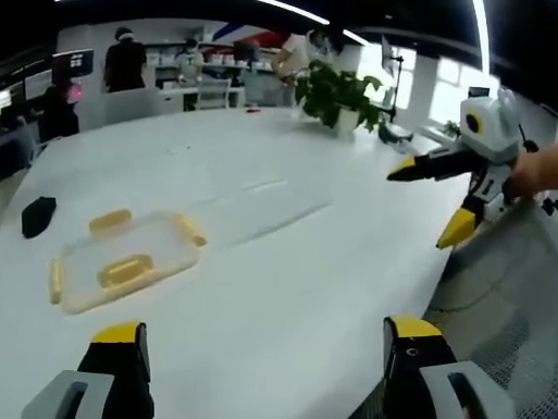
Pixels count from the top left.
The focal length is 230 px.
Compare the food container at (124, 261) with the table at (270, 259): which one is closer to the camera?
Comparing the food container at (124, 261) and the table at (270, 259), the smaller distance from the camera belongs to the food container.
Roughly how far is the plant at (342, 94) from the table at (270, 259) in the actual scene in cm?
A straight line from the plant at (342, 94) to the table at (270, 259) would be 71.8 centimetres long.
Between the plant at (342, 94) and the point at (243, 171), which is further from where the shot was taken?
Of the point at (243, 171) and the plant at (342, 94), the more distant from the viewpoint is the plant at (342, 94).
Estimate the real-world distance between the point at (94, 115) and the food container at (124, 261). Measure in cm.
The 3D distance between the point at (94, 115) and the food container at (124, 261) comes to 103.1 centimetres.
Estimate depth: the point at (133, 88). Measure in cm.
The camera's distance to the point at (133, 88) comes out to 181.5 centimetres.
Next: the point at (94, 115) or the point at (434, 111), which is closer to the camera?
Comparing how far the point at (94, 115) and the point at (434, 111) are from the camera, the nearer is the point at (94, 115).
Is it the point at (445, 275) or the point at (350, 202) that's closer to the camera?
Out of the point at (445, 275) and the point at (350, 202), closest to the camera is the point at (445, 275).
